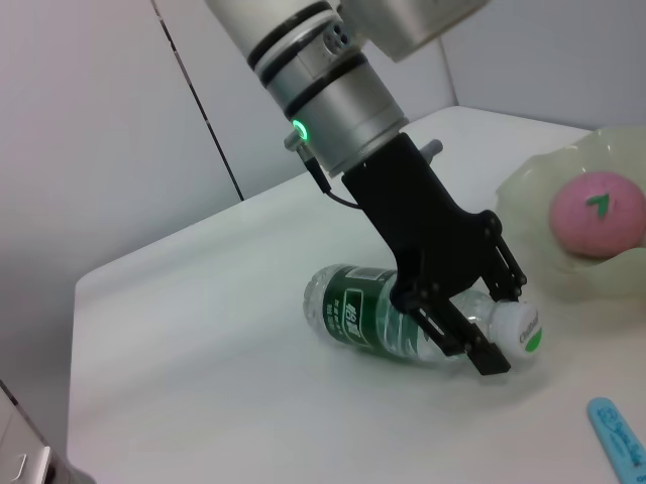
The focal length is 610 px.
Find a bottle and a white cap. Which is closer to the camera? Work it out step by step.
Bottle: at (348, 310), depth ~ 42.8 cm
White cap: at (517, 330), depth ~ 36.3 cm
Comparison: 36.3 < 42.8
Answer: white cap
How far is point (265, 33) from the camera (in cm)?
32.8
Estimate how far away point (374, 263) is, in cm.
57.5
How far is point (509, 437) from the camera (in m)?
0.345
